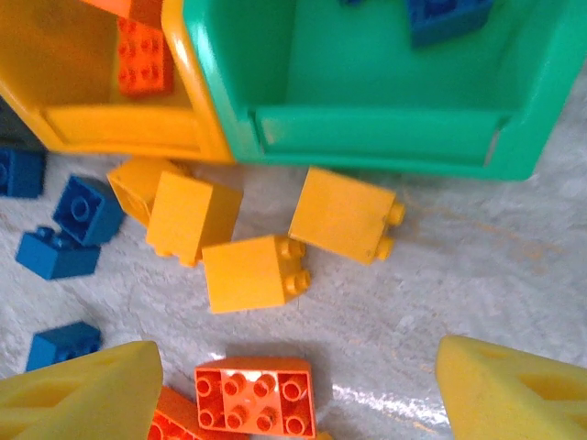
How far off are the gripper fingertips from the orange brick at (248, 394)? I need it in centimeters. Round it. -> 10 cm
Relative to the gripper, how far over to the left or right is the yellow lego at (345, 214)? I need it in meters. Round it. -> Right: 0.02 m
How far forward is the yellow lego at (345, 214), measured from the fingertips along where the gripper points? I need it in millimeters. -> 68 mm
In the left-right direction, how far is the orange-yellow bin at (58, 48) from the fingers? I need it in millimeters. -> Left: 130 mm
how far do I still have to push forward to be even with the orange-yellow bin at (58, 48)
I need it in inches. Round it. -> 6 in
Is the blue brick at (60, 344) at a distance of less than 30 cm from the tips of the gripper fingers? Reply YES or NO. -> YES
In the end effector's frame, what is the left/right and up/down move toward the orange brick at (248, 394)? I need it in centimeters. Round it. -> Left: 2 cm, down: 8 cm
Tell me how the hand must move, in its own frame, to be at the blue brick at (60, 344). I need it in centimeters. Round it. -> Left: 14 cm, down: 8 cm, forward: 9 cm
